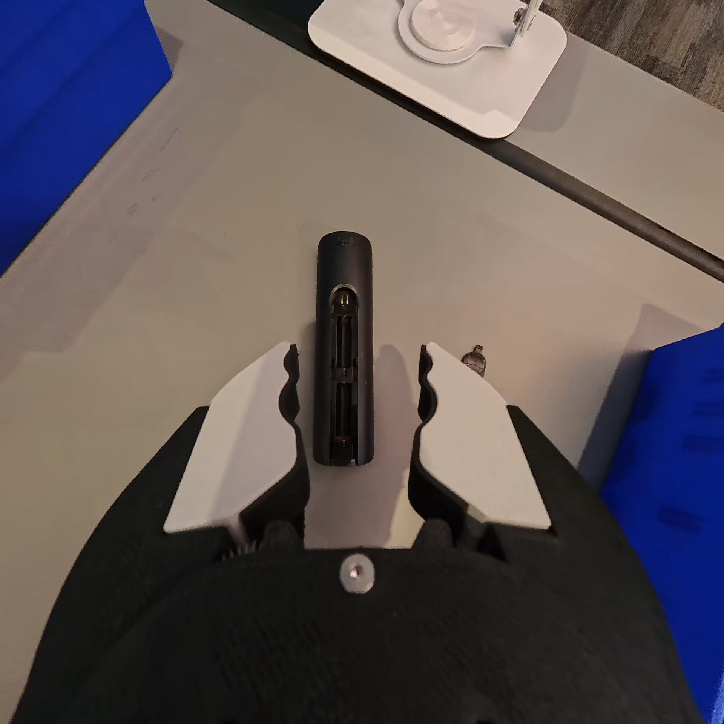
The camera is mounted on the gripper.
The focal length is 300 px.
(1) Depth estimate for the spot at 53,240, please. Reply in plain English.
Solution: Maybe 24.7 cm.
(2) From where this photo was taken, how far away is the black remote at 344,352? Reply in plain English.
Solution: Its depth is about 23.0 cm.
(3) Depth to the grey table at 510,254, please. Reply in plain English.
Solution: Somewhere near 26.4 cm.
